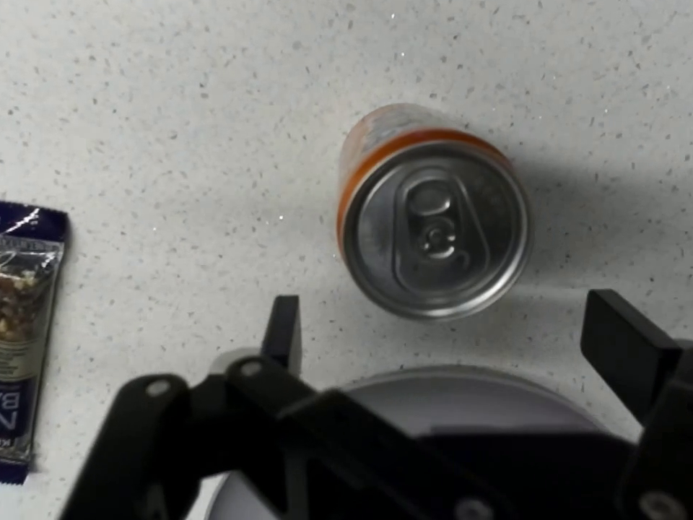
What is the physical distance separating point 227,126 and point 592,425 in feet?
0.807

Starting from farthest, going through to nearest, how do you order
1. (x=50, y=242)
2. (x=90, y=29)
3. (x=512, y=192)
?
(x=50, y=242) > (x=90, y=29) > (x=512, y=192)

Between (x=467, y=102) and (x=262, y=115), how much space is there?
9.2 centimetres

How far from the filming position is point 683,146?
243mm

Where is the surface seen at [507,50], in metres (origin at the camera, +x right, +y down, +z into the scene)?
(0.069, -0.090, 0.229)

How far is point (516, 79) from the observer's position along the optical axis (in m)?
0.233

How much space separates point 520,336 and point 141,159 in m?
0.206

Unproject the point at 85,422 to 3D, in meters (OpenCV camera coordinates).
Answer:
(-0.145, 0.090, 0.292)

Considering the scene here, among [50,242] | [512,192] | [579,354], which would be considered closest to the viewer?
[512,192]

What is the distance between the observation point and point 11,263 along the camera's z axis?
0.813 ft

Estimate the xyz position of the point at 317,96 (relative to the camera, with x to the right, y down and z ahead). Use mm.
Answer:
(-13, -72, 234)

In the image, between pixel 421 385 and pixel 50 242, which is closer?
pixel 50 242

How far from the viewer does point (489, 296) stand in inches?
6.08

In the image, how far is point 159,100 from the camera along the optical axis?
23.4 cm

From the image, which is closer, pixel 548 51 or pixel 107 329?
pixel 548 51

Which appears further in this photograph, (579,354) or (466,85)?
(579,354)

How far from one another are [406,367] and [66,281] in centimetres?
17.8

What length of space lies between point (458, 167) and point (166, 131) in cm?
15.1

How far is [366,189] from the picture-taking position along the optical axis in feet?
0.474

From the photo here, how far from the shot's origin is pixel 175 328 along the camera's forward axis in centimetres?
27.2

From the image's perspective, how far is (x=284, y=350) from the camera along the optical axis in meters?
0.126

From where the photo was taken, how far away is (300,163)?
9.61 inches
